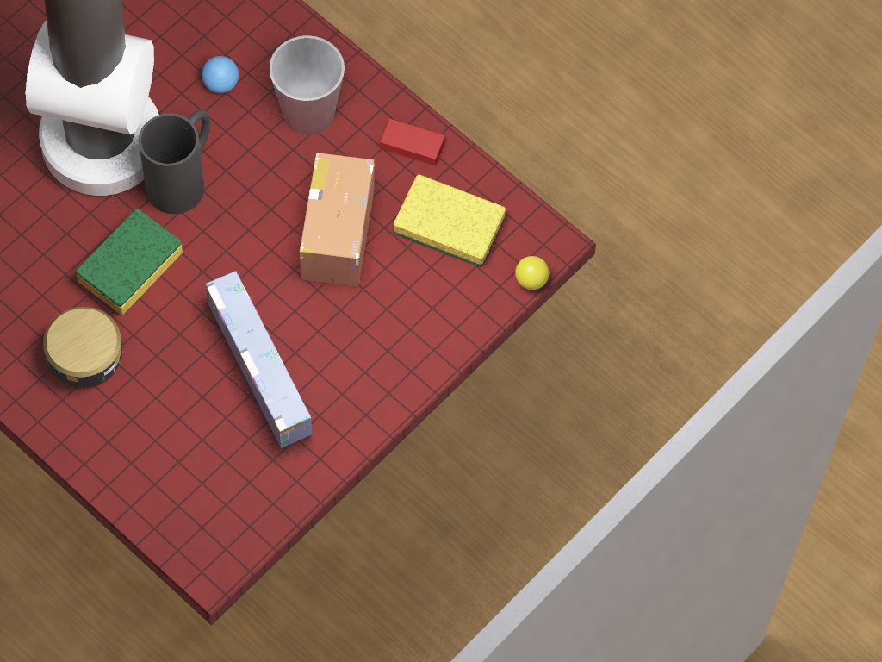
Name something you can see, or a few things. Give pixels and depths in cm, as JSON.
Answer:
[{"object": "box", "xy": [337, 219], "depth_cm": 316.0}, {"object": "can", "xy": [83, 346], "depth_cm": 312.8}]

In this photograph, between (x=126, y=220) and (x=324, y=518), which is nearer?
(x=126, y=220)

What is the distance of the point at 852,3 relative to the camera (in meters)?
4.19

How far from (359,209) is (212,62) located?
26.7 cm

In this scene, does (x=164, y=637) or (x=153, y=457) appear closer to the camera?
(x=153, y=457)

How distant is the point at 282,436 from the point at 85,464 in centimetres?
21.7

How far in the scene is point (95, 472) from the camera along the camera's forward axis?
10.182 ft

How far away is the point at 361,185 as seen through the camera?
317.9cm

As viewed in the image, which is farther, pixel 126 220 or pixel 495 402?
pixel 495 402

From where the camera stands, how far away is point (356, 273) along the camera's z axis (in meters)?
3.17

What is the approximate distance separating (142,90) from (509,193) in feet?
1.42

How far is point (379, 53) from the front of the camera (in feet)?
13.58

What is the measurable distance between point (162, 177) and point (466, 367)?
395mm

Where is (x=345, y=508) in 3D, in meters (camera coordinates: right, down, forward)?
(-0.127, 0.237, 3.839)

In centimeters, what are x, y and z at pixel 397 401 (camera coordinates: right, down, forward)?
(-4.8, 7.7, 314.6)

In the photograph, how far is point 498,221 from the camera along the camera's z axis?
321.6 cm

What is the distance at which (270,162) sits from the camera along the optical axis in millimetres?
3270

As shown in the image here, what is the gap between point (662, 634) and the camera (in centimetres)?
312.0
